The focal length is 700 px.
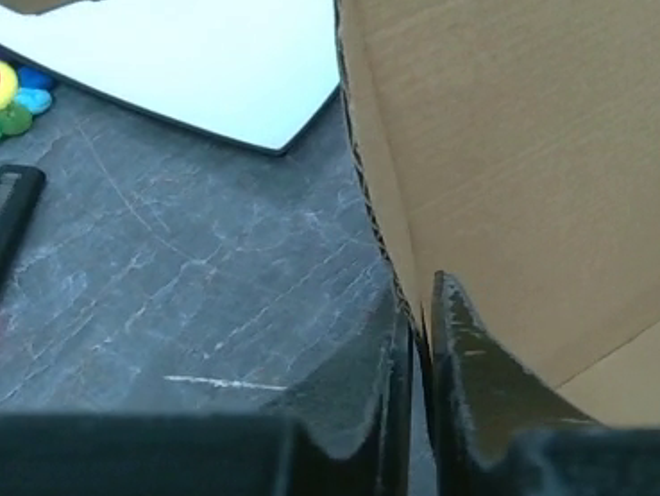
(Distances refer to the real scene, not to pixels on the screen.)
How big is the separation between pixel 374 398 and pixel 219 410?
244 mm

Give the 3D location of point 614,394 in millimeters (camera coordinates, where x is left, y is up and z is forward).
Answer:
(-123, -64, 293)

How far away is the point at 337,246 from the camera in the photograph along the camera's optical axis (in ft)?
1.142

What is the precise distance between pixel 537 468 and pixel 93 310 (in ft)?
1.106

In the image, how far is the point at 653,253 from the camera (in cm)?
25.6

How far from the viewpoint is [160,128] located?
0.394 m

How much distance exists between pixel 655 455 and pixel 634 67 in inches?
6.63

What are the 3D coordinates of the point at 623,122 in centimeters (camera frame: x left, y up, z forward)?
(-8.4, 3.6, 19.0)

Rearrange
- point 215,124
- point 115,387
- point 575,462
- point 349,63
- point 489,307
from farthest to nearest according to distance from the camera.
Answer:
point 215,124 > point 115,387 > point 489,307 > point 349,63 > point 575,462

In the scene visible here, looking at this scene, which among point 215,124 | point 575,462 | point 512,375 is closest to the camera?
point 575,462

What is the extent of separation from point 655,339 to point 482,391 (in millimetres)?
252

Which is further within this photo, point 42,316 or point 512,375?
point 42,316

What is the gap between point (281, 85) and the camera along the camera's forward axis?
37.7 centimetres

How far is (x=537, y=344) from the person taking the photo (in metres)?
0.254

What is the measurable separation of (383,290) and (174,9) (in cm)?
21.2

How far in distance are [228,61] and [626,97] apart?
258 millimetres

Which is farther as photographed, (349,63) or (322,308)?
(322,308)

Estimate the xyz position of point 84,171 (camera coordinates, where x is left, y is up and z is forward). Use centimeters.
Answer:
(12.7, 4.1, 38.6)

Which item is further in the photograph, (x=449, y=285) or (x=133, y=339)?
(x=133, y=339)

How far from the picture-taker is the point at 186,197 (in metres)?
0.371

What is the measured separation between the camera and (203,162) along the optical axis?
1.248ft

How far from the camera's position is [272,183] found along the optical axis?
0.370 meters

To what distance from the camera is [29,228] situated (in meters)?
0.372
